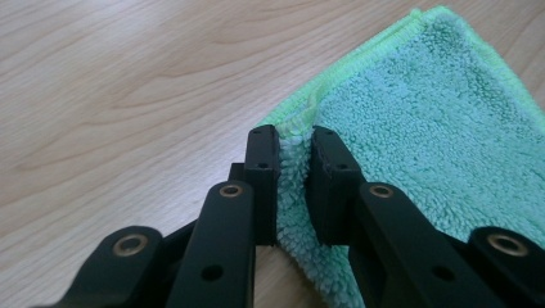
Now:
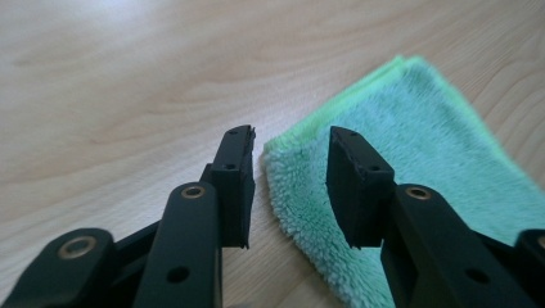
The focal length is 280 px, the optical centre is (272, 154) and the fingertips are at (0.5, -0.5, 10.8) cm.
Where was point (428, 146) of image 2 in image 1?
[452, 120]
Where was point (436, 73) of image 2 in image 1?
[465, 28]
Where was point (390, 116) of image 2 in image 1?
[402, 84]
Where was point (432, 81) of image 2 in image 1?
[460, 38]
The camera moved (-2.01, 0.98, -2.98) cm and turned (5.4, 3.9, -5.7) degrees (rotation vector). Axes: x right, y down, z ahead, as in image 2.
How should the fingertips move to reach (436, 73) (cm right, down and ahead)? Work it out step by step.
Same point in image 1: (465, 28)
Lens distortion: small
Without the rotation = (465, 28) rotated by (-5.4, -3.9, 5.7) degrees = (442, 80)
Shift in y = 80 - 73 = 7 px, too small to triangulate
Depth by eye: about 17.2 cm
Right of the camera = (x - centre x) * depth / focal length = (436 - 272) * 17.2 / 280 = 10.1 cm
Down from the camera = (y - centre y) * depth / focal length = (73 - 154) * 17.2 / 280 = -5.0 cm
Offset = (right, down, depth) - fingertips = (10.1, -5.0, 17.2) - (0.5, -0.5, 10.8) = (9.6, -4.5, 6.4) cm
Is that point where the fingertips would close? no
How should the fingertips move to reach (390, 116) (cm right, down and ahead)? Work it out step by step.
Same point in image 1: (402, 84)
Lens distortion: small
Without the rotation = (402, 84) rotated by (-5.4, -3.9, 5.7) degrees = (382, 125)
Shift in y = 125 - 116 = 9 px, too small to triangulate
Depth by eye: about 15.7 cm
Right of the camera = (x - centre x) * depth / focal length = (390 - 272) * 15.7 / 280 = 6.6 cm
Down from the camera = (y - centre y) * depth / focal length = (116 - 154) * 15.7 / 280 = -2.1 cm
Offset = (right, down, depth) - fingertips = (6.6, -2.1, 15.7) - (0.5, -0.5, 10.8) = (6.1, -1.6, 4.9) cm
Is that point where the fingertips would close? no
